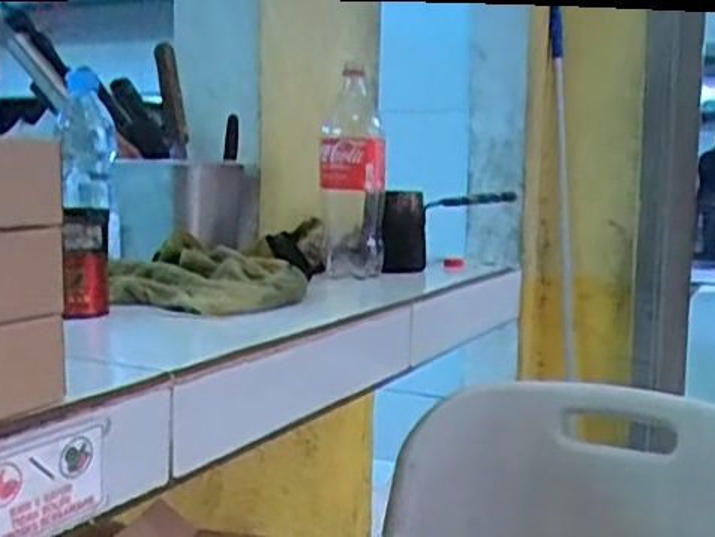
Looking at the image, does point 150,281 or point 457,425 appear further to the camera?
point 457,425

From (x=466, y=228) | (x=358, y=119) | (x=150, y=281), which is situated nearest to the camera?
(x=150, y=281)

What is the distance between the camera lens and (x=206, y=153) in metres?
1.042

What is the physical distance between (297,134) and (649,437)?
558mm

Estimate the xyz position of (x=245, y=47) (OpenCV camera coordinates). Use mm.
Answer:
(-135, -267, 1049)

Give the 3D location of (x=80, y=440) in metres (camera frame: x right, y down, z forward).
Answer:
(-0.168, 0.104, 0.531)

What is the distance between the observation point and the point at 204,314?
81.7 centimetres

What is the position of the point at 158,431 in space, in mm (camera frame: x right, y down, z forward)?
(-137, 112, 600)

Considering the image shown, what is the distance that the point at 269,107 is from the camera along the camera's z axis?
1.096 metres

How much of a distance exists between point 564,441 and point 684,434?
0.134m

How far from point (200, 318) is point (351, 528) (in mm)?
700

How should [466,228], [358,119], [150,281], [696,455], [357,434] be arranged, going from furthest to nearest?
1. [466,228]
2. [357,434]
3. [358,119]
4. [696,455]
5. [150,281]

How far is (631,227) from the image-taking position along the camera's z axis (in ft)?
6.092

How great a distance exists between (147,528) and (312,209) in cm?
49.9

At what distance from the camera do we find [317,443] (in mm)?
1308

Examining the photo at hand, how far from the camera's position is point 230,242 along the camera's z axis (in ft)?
3.359

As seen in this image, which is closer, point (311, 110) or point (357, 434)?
point (311, 110)

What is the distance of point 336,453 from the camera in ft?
4.419

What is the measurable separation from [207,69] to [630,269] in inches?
53.09

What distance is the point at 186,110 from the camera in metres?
1.015

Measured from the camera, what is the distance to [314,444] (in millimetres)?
1303

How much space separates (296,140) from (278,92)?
0.207 feet

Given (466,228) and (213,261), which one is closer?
(213,261)
